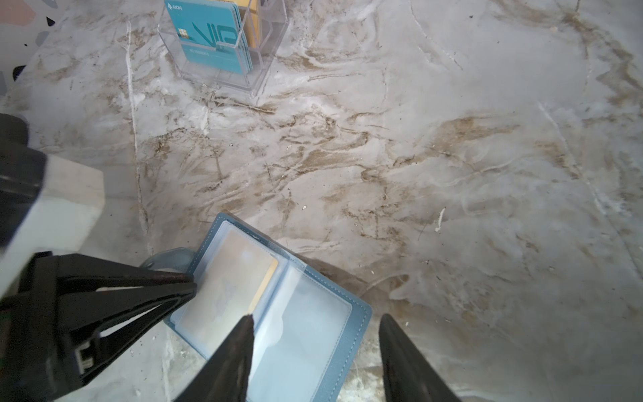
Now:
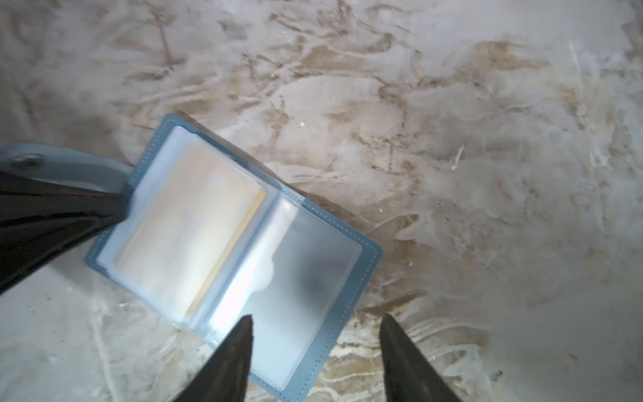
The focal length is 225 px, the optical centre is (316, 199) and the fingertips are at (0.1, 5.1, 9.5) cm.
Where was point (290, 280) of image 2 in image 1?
[297, 336]
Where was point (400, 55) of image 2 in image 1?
[376, 145]
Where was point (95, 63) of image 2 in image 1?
[181, 186]
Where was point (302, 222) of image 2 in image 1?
[304, 285]
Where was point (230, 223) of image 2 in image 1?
[253, 288]
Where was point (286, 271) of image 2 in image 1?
[293, 327]
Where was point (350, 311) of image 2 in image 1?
[349, 364]
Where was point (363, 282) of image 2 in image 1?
[358, 338]
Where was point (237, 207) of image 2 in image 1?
[258, 275]
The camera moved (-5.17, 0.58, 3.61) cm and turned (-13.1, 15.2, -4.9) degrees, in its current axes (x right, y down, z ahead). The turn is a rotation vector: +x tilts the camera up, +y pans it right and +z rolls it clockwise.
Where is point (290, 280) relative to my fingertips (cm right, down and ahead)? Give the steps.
Match in image 1: (297, 336)
Lens distortion: small
Without the rotation = (297, 336) rotated by (13.1, -15.2, 4.9) degrees = (230, 275)
Shift in x = 230 - 290 = -60 px
Pixels from centre = 230 - 316 = -86 px
Depth = (focal length * move right - pixels from centre * move ahead) / shift = (225 * (-5.17) - (-86) * 3.61) / (-60) = (-1163.25 - (-310.46)) / (-60) = -852.79 / (-60) = 14.2 cm
Right of the camera: about -1.7 cm
Down from the camera: about 4.8 cm
Offset = (right, down, depth) - fingertips = (-1.7, 4.8, 14.2) - (0.1, 5.1, 9.5) = (-1.8, -0.3, 4.7) cm
Would the fingertips close on that exact spot? no
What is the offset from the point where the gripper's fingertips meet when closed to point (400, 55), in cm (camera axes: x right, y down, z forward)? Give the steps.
Match in image 1: (376, 145)
Lens distortion: small
Without the rotation = (376, 145) rotated by (13.1, -15.2, 4.9) degrees = (324, 93)
Shift in x = 324 - 400 = -76 px
Pixels from centre = 324 - 316 = 8 px
Depth = (focal length * move right - pixels from centre * move ahead) / shift = (225 * (-5.17) - 8 * 3.61) / (-76) = (-1163.25 - 28.88) / (-76) = -1192.13 / (-76) = 15.7 cm
Right of the camera: about 5.9 cm
Down from the camera: about -9.4 cm
Offset = (right, down, depth) - fingertips = (5.9, -9.4, 15.7) - (0.1, 5.1, 9.5) = (5.8, -14.5, 6.2) cm
Would the fingertips close on that exact spot? no
